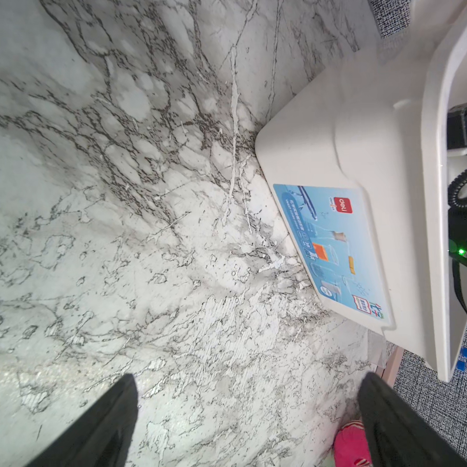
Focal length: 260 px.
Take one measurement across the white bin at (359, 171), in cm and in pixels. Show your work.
Real size ≈ 16.0 cm
Opposite edges: (256, 152), (447, 185)
Size in pixels = √((447 - 256)² + (185 - 152)²) = 194 px
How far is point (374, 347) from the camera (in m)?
0.60
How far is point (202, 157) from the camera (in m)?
0.24
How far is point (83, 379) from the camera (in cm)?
19.6
